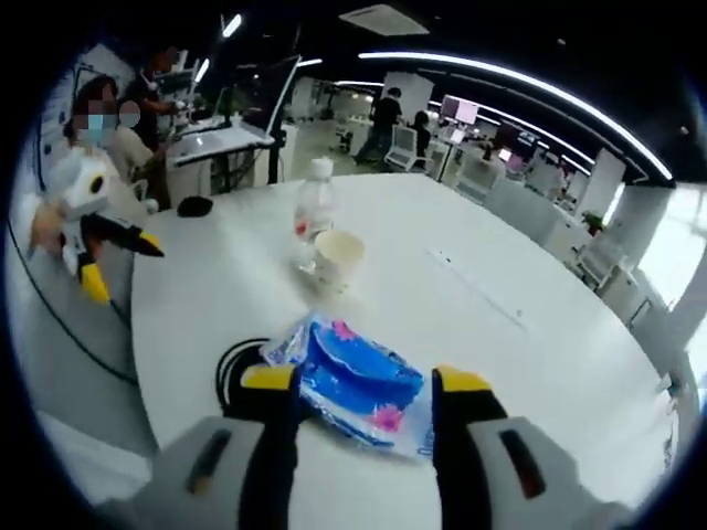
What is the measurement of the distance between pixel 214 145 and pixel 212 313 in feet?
1.49

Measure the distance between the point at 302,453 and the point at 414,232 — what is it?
1.695ft

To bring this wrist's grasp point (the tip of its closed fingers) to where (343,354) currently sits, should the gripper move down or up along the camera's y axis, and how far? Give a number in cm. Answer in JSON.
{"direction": "down", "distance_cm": 2.9}

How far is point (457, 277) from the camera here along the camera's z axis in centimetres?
45.5

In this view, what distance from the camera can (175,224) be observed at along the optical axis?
396mm

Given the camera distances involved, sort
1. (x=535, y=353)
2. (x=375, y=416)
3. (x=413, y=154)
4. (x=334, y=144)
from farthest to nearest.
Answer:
1. (x=334, y=144)
2. (x=413, y=154)
3. (x=535, y=353)
4. (x=375, y=416)

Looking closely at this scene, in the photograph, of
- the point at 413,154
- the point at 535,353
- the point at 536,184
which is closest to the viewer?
the point at 535,353

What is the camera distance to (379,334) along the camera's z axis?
311 mm

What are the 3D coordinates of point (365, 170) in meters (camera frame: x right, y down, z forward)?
(0.028, -1.652, 3.654)

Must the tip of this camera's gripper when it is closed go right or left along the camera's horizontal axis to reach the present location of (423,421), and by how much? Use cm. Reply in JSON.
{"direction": "right", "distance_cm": 5.4}

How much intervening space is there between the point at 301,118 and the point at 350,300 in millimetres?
5492

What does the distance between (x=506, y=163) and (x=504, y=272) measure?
9.672 feet

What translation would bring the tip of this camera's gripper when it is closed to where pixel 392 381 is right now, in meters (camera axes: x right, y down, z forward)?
(0.016, 0.050, 0.069)

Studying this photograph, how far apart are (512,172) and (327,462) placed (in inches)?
134.65

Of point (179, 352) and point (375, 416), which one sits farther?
point (179, 352)

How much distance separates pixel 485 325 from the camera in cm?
36.1

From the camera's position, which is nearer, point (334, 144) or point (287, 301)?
point (287, 301)

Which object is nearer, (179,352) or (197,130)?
(179,352)

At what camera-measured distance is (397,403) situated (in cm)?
19.7

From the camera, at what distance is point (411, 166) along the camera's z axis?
2.68m

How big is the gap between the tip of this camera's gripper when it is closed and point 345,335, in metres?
0.13

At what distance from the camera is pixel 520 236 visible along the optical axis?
780 mm

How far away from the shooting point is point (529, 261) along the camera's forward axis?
62.0 cm

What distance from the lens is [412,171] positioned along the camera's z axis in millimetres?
2774

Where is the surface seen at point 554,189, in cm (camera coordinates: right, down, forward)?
(205.4, -85.7, 175.3)

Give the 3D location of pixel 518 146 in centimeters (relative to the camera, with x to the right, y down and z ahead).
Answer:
(209.8, -165.7, 228.3)

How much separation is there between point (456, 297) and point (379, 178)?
0.64 metres
